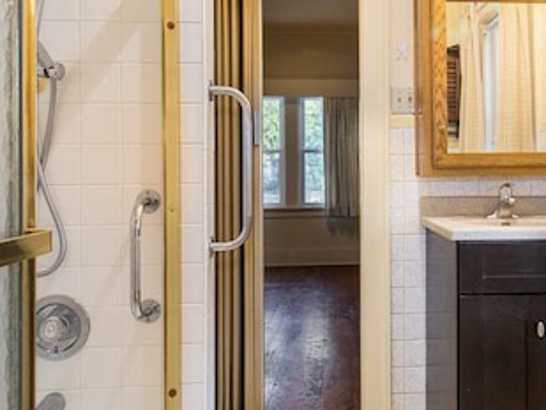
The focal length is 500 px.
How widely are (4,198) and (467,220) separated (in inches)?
64.9

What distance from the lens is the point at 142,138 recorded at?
1.54 meters

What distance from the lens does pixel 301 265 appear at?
6.39m

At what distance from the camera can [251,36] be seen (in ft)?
7.29

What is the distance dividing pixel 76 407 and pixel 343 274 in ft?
14.6

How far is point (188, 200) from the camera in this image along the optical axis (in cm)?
155

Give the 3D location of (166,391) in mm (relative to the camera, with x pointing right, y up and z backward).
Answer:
(-292, -542, -1524)

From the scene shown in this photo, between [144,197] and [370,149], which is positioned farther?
[370,149]

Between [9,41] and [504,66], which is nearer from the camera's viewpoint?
[9,41]

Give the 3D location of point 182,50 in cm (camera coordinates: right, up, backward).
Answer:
(-25, 46, -153)

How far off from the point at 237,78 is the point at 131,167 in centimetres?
86

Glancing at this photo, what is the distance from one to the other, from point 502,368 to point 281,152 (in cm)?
498

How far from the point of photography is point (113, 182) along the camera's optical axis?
1552mm

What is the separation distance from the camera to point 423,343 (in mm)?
2095

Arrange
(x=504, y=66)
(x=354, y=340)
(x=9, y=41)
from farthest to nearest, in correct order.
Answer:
(x=354, y=340)
(x=504, y=66)
(x=9, y=41)

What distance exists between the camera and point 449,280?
65.2 inches

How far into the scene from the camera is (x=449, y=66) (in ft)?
6.44

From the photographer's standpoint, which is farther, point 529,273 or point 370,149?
point 370,149

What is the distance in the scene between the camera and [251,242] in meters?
2.27

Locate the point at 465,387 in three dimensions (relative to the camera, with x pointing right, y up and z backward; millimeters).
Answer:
(634, -599, -1544)

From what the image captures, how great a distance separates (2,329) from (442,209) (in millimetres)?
1712

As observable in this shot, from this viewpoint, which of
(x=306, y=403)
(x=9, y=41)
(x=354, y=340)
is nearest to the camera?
(x=9, y=41)

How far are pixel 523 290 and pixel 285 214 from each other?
4914mm
